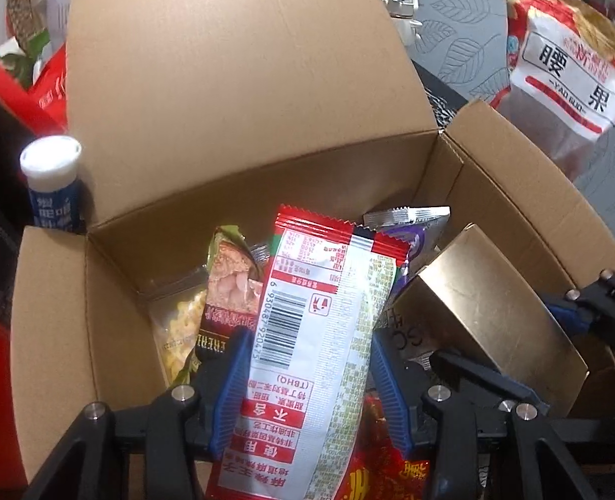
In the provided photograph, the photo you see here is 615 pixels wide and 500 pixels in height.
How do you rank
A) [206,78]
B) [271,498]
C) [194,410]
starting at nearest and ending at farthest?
[194,410] < [271,498] < [206,78]

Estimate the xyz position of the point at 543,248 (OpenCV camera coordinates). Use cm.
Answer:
(13.8, -0.1, 14.1)

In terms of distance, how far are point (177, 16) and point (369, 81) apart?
0.427 ft

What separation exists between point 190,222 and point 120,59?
111 millimetres

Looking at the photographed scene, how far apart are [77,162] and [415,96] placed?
0.681 ft

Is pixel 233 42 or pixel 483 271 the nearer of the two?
pixel 483 271

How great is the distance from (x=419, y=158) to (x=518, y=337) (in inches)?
5.80

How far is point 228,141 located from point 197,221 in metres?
0.05

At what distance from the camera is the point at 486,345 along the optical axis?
10.1cm

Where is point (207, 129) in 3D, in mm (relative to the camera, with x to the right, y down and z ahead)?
(-53, -64, 148)

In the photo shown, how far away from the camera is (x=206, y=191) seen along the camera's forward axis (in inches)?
6.06

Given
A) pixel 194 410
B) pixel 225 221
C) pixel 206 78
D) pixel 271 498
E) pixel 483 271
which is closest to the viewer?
pixel 194 410

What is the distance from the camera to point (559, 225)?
13.1 centimetres

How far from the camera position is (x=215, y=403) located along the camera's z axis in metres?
0.07

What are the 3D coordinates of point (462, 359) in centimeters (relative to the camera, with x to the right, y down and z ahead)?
(6.4, 4.5, 10.9)

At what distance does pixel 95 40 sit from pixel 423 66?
604mm

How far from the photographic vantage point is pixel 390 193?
22.7 cm

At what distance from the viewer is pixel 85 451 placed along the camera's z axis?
0.156ft

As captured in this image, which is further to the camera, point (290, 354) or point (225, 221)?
point (225, 221)

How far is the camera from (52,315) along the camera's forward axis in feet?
0.30

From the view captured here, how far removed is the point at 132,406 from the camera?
0.11m

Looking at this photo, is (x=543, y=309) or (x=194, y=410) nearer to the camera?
(x=194, y=410)

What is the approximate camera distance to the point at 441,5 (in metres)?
0.45
